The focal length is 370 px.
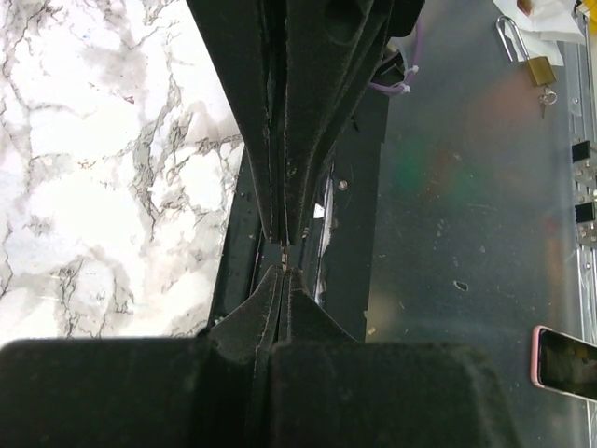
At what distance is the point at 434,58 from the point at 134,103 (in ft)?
1.317

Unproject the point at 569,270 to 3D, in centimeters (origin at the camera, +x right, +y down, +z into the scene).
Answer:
(40.9, 6.3, 55.0)

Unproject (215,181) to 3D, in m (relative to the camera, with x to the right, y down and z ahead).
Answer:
(-0.080, -0.044, 0.340)

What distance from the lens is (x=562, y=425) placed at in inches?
18.83

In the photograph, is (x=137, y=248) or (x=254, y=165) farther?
(x=137, y=248)

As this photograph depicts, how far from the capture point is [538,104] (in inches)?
23.66

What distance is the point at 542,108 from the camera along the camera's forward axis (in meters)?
0.603

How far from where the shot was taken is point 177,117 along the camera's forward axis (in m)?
0.336

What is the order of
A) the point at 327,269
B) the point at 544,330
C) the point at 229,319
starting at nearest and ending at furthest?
the point at 229,319
the point at 327,269
the point at 544,330

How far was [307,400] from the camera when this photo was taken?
0.101 feet

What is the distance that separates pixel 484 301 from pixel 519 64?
0.408 m

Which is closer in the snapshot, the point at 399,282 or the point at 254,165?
the point at 254,165

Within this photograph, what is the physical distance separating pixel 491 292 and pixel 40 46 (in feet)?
1.780

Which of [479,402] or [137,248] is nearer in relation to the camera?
[479,402]

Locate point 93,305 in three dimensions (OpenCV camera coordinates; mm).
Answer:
(-160, 59, 279)

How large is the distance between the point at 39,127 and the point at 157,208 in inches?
4.25

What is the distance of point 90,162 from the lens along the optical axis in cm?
29.7

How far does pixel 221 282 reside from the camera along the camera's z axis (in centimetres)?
32.6

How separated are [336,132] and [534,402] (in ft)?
1.677

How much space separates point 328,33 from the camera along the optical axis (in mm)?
77

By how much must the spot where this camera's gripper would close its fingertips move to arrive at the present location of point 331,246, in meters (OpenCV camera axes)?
(0.038, 0.000, 0.229)

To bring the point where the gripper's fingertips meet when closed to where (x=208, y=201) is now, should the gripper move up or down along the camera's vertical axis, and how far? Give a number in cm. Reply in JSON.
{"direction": "up", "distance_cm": 4.4}

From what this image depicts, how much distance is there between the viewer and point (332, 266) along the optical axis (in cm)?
37.3

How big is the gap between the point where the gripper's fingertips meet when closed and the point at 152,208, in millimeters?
205

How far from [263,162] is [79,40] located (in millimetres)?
308

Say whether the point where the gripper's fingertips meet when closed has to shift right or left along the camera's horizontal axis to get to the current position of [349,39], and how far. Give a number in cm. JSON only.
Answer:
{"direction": "right", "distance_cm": 1.7}

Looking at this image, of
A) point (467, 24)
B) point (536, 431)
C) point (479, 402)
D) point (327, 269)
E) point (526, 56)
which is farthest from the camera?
point (526, 56)
